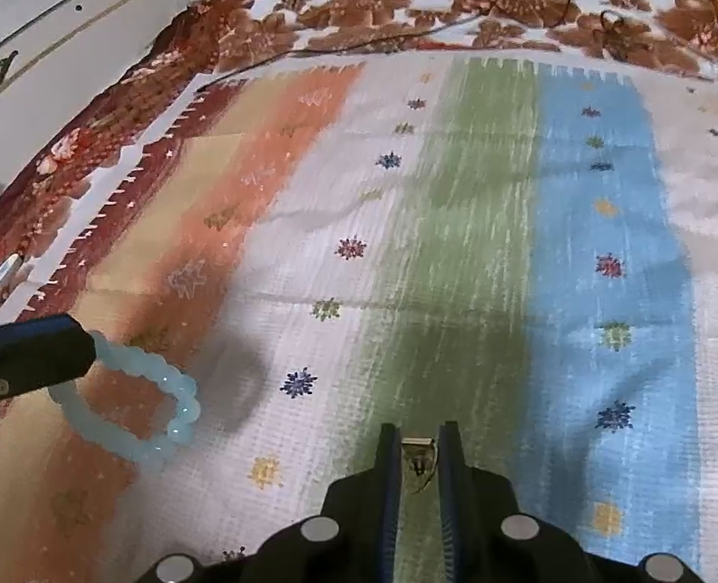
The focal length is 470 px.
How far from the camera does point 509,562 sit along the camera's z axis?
6.9 cm

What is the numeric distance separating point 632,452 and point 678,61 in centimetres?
59.3

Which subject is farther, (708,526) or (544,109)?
(544,109)

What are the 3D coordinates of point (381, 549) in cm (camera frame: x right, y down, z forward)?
(0.3, 4.7, 7.6)

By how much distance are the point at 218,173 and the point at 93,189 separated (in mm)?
216

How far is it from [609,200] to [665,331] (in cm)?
13.3

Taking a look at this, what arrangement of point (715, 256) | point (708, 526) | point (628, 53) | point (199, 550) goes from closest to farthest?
point (708, 526), point (199, 550), point (715, 256), point (628, 53)

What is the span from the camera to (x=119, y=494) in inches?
9.98

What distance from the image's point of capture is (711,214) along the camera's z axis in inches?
11.94

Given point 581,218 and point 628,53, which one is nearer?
point 581,218

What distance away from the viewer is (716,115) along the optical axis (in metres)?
0.40

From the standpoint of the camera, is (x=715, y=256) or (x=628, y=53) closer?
(x=715, y=256)

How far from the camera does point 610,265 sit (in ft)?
0.96

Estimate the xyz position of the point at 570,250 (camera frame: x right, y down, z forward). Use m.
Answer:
(0.151, -0.031, 0.310)

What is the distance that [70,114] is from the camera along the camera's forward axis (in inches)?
30.43

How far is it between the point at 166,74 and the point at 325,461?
2.558 feet

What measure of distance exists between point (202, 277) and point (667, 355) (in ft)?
1.14

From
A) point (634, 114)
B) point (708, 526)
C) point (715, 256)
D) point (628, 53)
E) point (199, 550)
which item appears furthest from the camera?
point (628, 53)

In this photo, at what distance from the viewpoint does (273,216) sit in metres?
0.40

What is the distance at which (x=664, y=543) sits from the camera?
0.17 metres

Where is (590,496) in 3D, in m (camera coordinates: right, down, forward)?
(0.116, 0.105, 0.200)

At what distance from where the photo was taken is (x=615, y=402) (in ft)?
0.75

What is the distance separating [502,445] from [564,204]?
20.6 centimetres
